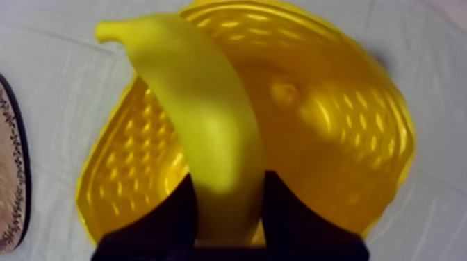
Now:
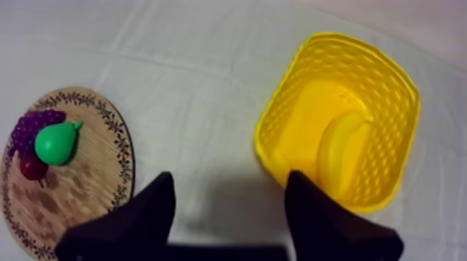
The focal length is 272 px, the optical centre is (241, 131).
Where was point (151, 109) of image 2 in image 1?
[41, 96]
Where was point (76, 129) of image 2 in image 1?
out of view
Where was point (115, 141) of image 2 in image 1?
[11, 137]
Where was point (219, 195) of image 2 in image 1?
hidden
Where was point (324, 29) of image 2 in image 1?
out of view
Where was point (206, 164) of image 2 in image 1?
hidden
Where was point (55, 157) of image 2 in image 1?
out of view
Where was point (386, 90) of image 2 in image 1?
[362, 104]
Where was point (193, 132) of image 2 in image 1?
[78, 131]
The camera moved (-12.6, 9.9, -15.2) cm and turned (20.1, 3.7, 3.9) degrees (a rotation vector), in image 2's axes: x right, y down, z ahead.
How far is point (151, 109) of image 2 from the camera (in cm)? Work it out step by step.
In image 1: (41, 96)
Lens distortion: too large to triangulate
Estimated depth ≈ 39.6 cm
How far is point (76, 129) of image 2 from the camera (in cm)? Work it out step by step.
In image 1: out of view, so can't triangulate
Estimated depth ≈ 38.1 cm
